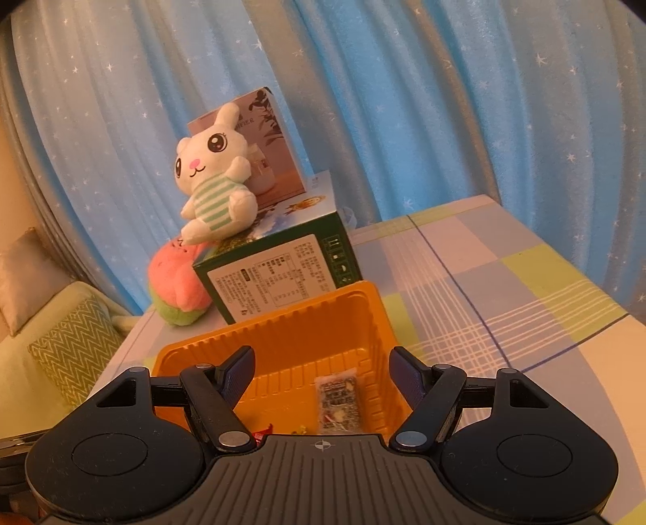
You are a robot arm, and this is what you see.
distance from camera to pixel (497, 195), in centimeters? About 50.3 centimeters
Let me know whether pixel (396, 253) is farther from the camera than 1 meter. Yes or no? No
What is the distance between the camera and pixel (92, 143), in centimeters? About 75.6 centimeters
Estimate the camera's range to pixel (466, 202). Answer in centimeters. About 52.4 centimeters
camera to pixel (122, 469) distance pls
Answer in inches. About 1.6 inches
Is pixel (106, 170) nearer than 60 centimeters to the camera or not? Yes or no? No
